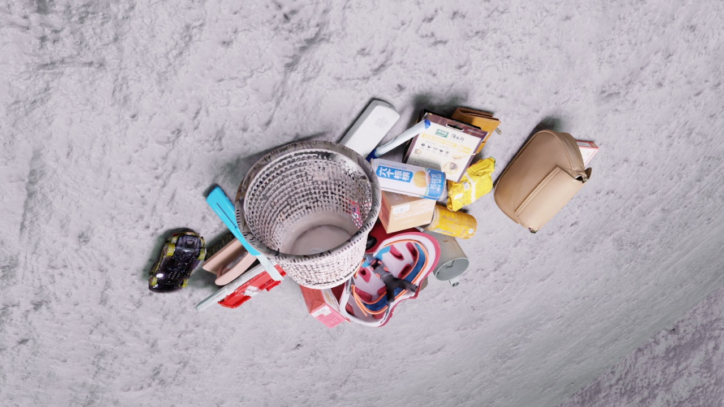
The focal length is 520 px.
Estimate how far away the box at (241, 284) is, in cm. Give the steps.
Edges: (197, 310), (275, 264)
Real span ≈ 18.0 cm
Span in pixels = sqrt((275 - 197)^2 + (310 - 264)^2) = 91 px
Depth = focal length * real span / span in pixels = 520 * 18.0 / 91 = 102.9 cm
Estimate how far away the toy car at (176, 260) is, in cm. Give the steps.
Edges: (195, 232), (155, 292)
Real span ≈ 13.1 cm
Span in pixels = sqrt((195 - 155)^2 + (292 - 232)^2) = 72 px
Depth = focal length * real span / span in pixels = 520 * 13.1 / 72 = 94.6 cm
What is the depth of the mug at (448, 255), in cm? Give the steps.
Edges: (443, 234), (454, 286)
Real span ≈ 12.1 cm
Span in pixels = sqrt((454 - 443)^2 + (286 - 234)^2) = 53 px
Depth = focal length * real span / span in pixels = 520 * 12.1 / 53 = 118.7 cm
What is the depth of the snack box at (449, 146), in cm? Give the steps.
Edges: (409, 140), (470, 164)
Real span ≈ 11.5 cm
Span in pixels = sqrt((470 - 409)^2 + (164 - 140)^2) = 66 px
Depth = focal length * real span / span in pixels = 520 * 11.5 / 66 = 90.6 cm
